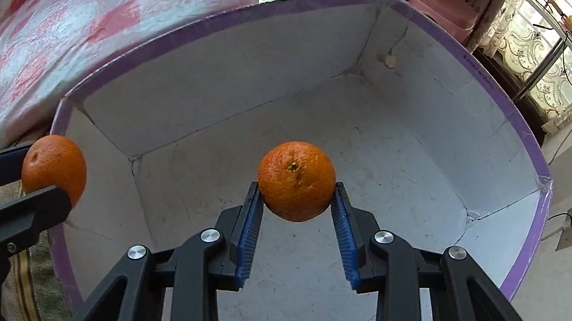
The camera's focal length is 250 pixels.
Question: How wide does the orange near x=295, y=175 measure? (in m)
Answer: 0.035 m.

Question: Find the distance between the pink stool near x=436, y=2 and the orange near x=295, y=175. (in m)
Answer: 0.997 m.

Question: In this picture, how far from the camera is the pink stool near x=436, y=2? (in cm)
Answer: 75.7 cm.

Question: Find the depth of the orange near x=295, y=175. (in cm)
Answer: 10.1 cm.

